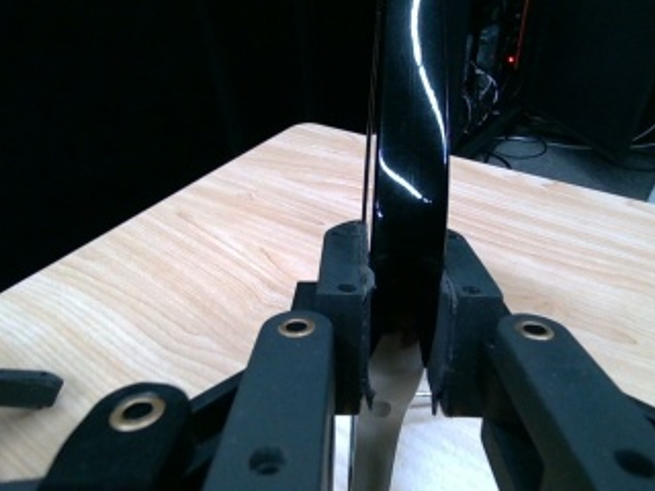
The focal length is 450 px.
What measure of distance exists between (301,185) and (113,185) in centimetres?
78.2

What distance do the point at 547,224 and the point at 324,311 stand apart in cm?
36.2

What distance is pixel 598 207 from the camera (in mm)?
391

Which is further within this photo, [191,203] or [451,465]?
[191,203]

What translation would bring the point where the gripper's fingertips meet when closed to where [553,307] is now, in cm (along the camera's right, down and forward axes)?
(14.5, 3.8, 19.4)

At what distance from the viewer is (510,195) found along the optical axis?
0.42 m

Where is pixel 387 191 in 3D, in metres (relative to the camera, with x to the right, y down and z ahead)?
(0.011, -0.010, 0.080)

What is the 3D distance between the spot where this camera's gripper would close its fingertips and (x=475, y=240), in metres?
0.29

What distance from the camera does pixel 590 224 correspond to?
14.71 inches

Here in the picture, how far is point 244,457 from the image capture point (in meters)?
0.05

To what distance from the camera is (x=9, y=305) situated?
0.38 metres

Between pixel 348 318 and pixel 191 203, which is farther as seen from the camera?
pixel 191 203

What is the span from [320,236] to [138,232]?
0.18 meters

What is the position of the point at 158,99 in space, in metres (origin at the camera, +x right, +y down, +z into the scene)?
(-0.405, -0.354, 1.096)

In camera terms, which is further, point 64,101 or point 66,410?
point 64,101

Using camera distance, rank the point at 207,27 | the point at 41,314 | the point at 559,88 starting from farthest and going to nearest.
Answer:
1. the point at 559,88
2. the point at 207,27
3. the point at 41,314

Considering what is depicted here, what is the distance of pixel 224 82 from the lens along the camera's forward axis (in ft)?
3.94

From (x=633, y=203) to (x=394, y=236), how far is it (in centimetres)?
41.0

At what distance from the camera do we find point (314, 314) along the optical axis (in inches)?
2.95

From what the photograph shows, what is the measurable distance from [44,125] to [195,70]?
0.37m

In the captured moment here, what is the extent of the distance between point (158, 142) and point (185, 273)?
2.792 ft

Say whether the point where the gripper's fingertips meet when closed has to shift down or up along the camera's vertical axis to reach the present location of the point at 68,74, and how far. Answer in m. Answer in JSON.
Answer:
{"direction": "up", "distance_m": 0.362}

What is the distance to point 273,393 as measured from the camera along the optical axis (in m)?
0.06

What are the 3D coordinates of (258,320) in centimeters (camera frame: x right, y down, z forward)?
(-4.9, 5.5, 33.0)

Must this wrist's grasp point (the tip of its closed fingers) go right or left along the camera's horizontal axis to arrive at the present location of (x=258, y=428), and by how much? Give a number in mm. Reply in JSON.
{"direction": "left", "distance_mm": 23}

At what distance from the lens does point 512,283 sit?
1.082 feet

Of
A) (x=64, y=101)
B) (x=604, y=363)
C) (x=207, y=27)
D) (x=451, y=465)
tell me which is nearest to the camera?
(x=451, y=465)
